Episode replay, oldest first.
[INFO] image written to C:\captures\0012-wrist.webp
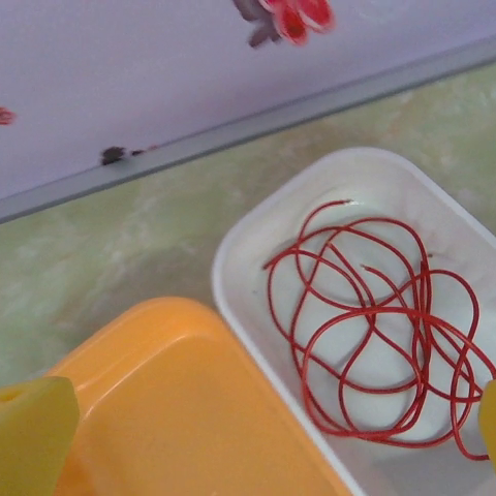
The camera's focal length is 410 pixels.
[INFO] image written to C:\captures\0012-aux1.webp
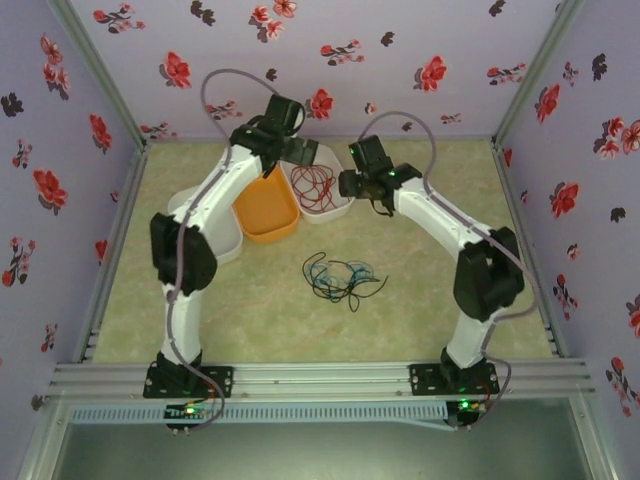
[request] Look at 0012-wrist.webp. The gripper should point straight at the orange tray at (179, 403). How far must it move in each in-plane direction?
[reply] Left by 7.3 centimetres and down by 17.8 centimetres.
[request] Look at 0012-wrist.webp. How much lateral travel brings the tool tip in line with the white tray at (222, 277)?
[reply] Left by 3.7 centimetres.
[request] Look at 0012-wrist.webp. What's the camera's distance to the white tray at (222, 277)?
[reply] Approx. 27.0 centimetres.
